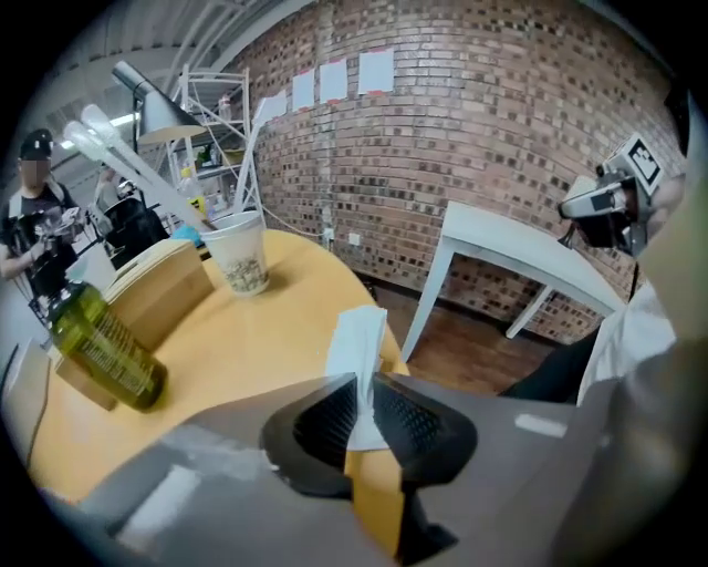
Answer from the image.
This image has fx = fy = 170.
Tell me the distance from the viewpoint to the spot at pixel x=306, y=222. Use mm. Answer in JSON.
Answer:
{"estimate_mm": 1403}
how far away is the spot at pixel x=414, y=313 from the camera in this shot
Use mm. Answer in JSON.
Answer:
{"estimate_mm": 1215}
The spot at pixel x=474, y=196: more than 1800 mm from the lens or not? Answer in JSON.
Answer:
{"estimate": false}
